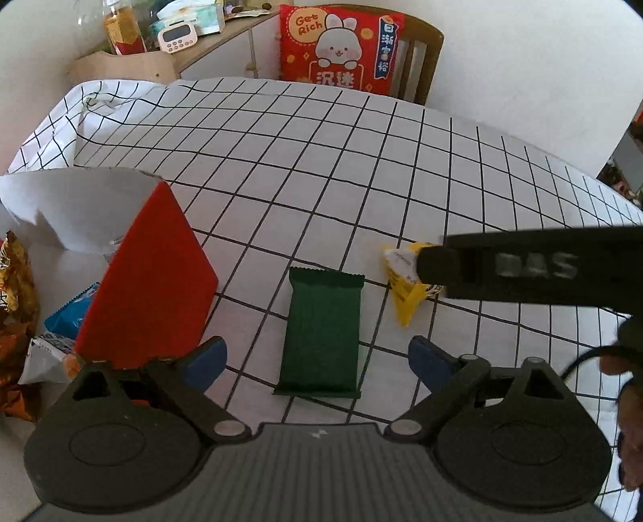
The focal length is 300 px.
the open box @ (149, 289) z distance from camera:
12.7 cm.
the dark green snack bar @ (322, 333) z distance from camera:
18.9 cm.
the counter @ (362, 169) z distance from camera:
27.7 cm.
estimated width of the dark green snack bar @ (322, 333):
4.7 cm.
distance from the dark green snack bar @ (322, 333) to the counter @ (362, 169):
16.8 cm.
